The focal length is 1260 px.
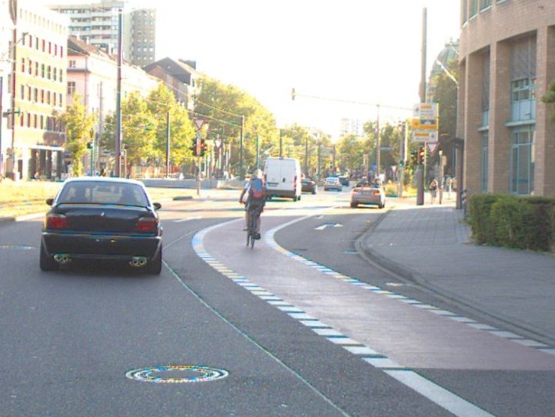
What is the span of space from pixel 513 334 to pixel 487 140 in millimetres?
44614

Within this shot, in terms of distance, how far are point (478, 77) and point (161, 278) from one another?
4128 centimetres

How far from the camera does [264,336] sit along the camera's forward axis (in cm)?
1159

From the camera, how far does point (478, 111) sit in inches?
2257

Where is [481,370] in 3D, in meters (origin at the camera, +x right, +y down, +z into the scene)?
(1.60, 1.21, 10.02)

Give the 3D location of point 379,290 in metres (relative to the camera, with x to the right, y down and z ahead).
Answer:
(1.39, 1.06, 17.32)

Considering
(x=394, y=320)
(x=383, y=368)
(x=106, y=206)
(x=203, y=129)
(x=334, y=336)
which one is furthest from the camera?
(x=203, y=129)

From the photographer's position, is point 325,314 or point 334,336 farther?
point 325,314

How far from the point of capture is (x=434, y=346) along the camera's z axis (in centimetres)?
1127

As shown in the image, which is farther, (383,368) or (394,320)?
(394,320)

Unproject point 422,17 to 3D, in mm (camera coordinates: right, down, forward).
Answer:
(8891, -11162, 77587)

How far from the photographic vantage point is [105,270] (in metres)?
19.2

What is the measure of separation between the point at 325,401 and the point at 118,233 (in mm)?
10029

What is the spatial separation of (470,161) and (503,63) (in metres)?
6.67

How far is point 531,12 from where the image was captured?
47714 mm

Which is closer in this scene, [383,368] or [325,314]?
[383,368]

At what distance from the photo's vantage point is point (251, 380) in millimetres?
9086

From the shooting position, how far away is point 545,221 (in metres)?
25.3

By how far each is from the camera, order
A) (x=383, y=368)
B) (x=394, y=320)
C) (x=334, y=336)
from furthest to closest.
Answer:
1. (x=394, y=320)
2. (x=334, y=336)
3. (x=383, y=368)

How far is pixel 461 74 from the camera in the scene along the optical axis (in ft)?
206

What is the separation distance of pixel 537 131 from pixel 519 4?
5.12m

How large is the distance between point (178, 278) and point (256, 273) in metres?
1.86

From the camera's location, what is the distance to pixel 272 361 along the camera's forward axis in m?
9.98
